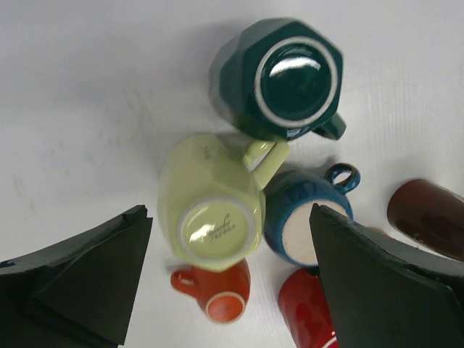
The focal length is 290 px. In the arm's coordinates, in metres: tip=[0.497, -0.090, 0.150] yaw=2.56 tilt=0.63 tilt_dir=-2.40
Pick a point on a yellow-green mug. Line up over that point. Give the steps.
Yellow-green mug: pixel (210, 206)
Going straight down, the gripper lands at: (224, 197)
Gap right in the image ≈ -0.009 m
Gap up in the image ≈ -0.007 m
Image right, in the arm's axes = (cos(yaw), sin(yaw)) = (cos(2.56), sin(2.56)) = (-0.836, 0.549)
Image up, in the arm's axes = (-sin(yaw), cos(yaw)) = (-0.549, -0.836)
Move = gap right · image right + gap up · image up = -0.009 · (-0.836, 0.549) + (-0.007) · (-0.549, -0.836) = (0.011, 0.001) m
Goal = tip + move = (0.497, -0.090) + (0.011, 0.001) = (0.508, -0.089) m
Length of the move = √(0.011² + 0.001²) = 0.011 m
Lined up before the move (within 0.02 m)? 0.011 < 0.02, so yes
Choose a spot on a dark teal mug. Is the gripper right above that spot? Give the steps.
Dark teal mug: pixel (279, 76)
Going straight down, the gripper lands at: (224, 197)
Gap right in the image ≈ 0.029 m
Gap up in the image ≈ 0.068 m
Image right, in the arm's axes = (cos(yaw), sin(yaw)) = (cos(2.56), sin(2.56)) = (-0.836, 0.549)
Image up, in the arm's axes = (-sin(yaw), cos(yaw)) = (-0.549, -0.836)
Move = gap right · image right + gap up · image up = 0.029 · (-0.836, 0.549) + 0.068 · (-0.549, -0.836) = (-0.062, -0.041) m
Goal = tip + move = (0.497, -0.090) + (-0.062, -0.041) = (0.435, -0.131) m
Length of the move = √((-0.062)² + (-0.041)²) = 0.074 m
Lined up (within 0.02 m)? 0.074 ≥ 0.02, so no
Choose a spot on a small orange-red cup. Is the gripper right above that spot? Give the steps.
Small orange-red cup: pixel (217, 290)
Going straight down, the gripper lands at: (224, 197)
Gap right in the image ≈ 0.002 m
Gap up in the image ≈ -0.114 m
Image right, in the arm's axes = (cos(yaw), sin(yaw)) = (cos(2.56), sin(2.56)) = (-0.836, 0.549)
Image up, in the arm's axes = (-sin(yaw), cos(yaw)) = (-0.549, -0.836)
Move = gap right · image right + gap up · image up = 0.002 · (-0.836, 0.549) + (-0.114) · (-0.549, -0.836) = (0.061, 0.096) m
Goal = tip + move = (0.497, -0.090) + (0.061, 0.096) = (0.558, 0.006) m
Length of the move = √(0.061² + 0.096²) = 0.114 m
Lined up (within 0.02 m)? 0.114 ≥ 0.02, so no
